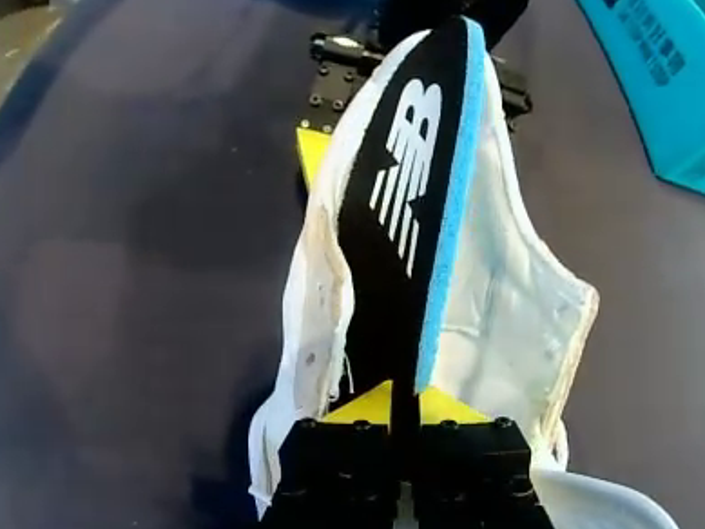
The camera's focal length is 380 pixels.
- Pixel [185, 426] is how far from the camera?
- 6.9 inches.
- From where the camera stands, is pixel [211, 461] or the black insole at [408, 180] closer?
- The black insole at [408, 180].
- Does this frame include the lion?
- No.
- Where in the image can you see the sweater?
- Not visible.
